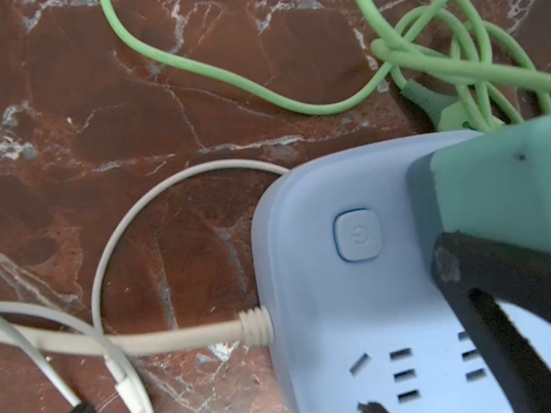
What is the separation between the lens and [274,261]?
0.119 meters

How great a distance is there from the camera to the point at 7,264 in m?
0.127

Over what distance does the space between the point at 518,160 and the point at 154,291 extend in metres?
0.119

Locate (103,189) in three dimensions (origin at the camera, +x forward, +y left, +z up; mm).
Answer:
(136, 67, 6)

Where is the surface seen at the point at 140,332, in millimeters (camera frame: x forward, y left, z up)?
(137, 53, -46)

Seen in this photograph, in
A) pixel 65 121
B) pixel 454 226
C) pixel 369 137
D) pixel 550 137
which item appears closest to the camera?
pixel 550 137

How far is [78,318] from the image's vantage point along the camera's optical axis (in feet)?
0.433

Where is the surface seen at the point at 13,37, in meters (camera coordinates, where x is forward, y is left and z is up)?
(0.130, 0.100, 0.060)

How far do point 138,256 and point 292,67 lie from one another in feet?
0.310

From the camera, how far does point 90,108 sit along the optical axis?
13.6 centimetres

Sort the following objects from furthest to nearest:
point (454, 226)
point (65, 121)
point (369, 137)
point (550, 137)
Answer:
1. point (369, 137)
2. point (65, 121)
3. point (454, 226)
4. point (550, 137)

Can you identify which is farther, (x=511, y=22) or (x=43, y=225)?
(x=511, y=22)

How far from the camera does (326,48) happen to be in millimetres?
158

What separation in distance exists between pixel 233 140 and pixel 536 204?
9.8 cm

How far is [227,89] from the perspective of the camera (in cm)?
14.8

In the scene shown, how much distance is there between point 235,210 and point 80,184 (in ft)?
0.200

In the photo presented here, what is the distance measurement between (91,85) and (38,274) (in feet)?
0.232

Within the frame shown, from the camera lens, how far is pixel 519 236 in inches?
3.67

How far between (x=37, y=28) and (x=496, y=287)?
16.8cm

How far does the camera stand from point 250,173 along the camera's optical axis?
150 mm

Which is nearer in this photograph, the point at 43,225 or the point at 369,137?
the point at 43,225

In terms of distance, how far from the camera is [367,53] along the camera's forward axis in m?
0.162

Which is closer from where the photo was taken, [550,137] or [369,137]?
[550,137]
